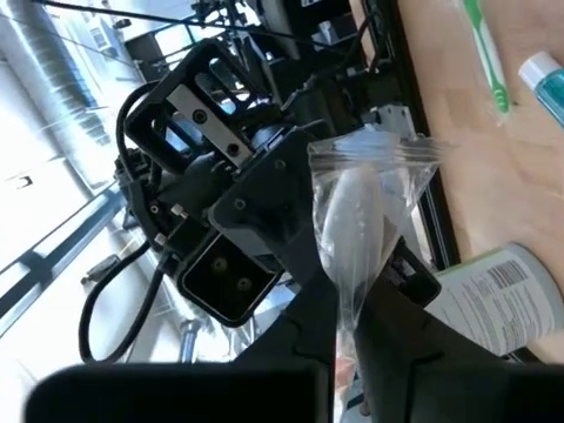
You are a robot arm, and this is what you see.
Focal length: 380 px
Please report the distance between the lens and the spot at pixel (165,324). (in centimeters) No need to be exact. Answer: 428 centimeters.
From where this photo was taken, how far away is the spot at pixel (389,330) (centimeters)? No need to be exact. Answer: 7 centimeters.
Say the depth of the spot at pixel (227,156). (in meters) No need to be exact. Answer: 0.18 meters.
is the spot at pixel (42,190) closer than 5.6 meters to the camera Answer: Yes.
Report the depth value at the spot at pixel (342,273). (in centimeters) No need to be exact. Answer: 9 centimeters.
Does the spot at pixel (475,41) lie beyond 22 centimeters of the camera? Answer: Yes.
